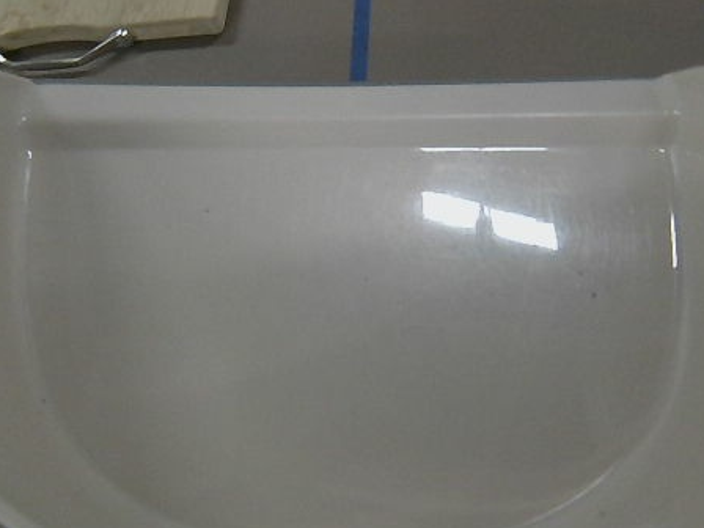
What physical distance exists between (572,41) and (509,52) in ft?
0.110

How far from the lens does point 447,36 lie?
1.381 ft

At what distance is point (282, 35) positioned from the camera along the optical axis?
0.446 metres

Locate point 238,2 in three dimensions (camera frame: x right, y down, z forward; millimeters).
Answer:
(-72, -166, 462)

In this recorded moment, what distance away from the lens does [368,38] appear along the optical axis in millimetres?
432

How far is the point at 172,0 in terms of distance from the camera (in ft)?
1.491

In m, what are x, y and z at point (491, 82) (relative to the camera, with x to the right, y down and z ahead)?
(0.076, -0.099, 0.404)

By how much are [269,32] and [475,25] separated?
0.409 feet

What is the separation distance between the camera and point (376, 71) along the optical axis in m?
0.422

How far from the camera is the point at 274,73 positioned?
1.432 feet

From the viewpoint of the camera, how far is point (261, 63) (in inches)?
17.35

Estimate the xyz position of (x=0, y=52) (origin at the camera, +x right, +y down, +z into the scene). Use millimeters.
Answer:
(-237, -143, 485)

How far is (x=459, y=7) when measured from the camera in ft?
1.401

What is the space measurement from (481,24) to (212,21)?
0.162m

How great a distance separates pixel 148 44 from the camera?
0.465m
